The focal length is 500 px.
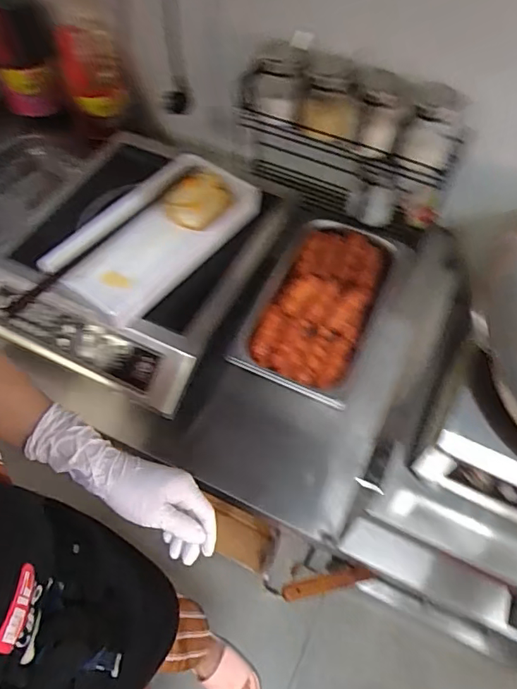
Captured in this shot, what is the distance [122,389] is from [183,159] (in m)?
0.366

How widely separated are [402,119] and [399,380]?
386mm

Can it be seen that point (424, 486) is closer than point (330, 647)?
Yes

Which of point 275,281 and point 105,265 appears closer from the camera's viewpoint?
point 105,265

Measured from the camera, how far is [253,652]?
120.3 centimetres

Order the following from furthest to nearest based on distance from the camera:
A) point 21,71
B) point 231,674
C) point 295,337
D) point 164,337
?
point 231,674 > point 21,71 > point 295,337 > point 164,337

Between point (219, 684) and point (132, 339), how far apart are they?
883mm

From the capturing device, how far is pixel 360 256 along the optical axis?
798 millimetres

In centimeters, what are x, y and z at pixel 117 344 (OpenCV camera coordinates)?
(-18.6, 0.0, 66.4)

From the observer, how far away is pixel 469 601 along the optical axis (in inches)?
37.29

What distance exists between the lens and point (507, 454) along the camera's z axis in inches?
24.60

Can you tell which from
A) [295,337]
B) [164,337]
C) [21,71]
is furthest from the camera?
[21,71]

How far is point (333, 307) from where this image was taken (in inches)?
29.37

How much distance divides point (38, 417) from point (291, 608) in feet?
3.346

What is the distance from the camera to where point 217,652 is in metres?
1.115

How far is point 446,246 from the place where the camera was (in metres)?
0.877

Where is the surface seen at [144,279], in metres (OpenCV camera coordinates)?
(-0.158, -0.090, 0.696)

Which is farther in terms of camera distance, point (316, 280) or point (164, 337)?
point (316, 280)

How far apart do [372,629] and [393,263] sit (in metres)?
0.912

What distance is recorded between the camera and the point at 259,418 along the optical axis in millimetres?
718

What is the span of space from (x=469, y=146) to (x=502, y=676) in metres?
1.152

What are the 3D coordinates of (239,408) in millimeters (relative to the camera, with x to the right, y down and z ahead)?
(-27, 91, 717)

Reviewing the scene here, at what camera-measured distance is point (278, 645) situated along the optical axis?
1213 millimetres
